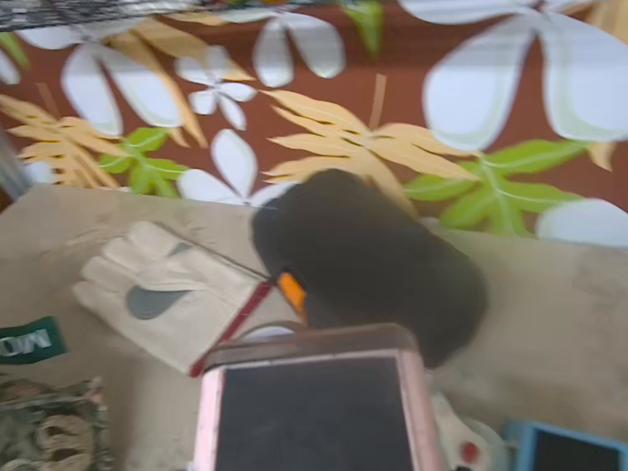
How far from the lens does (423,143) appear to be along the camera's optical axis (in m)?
0.456

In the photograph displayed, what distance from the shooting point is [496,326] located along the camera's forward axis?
1.273 ft

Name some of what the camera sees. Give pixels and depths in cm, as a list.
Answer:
- pink sharpener (314, 405): 9.3 cm

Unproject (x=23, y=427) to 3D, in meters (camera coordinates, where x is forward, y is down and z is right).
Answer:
(0.292, 0.130, -0.211)

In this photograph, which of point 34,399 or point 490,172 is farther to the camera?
point 490,172

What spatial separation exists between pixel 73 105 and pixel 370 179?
0.450 meters

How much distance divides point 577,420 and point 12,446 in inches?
16.55

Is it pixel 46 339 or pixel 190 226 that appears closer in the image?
pixel 46 339

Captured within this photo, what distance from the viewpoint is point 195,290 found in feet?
1.573

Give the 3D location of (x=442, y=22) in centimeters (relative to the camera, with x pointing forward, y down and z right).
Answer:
(37.8, -17.4, 11.3)

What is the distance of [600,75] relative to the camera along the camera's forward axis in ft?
1.179

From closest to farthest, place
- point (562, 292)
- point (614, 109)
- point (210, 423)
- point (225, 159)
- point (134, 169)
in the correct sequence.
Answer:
point (210, 423) → point (614, 109) → point (562, 292) → point (225, 159) → point (134, 169)

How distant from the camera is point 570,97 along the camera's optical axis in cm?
37.8

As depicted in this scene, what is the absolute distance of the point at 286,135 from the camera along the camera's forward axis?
516 mm

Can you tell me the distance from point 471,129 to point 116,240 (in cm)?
46.3

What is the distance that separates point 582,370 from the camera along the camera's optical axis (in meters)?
0.346

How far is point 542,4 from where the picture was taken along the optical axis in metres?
0.343

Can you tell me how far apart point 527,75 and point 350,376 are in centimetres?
37.3
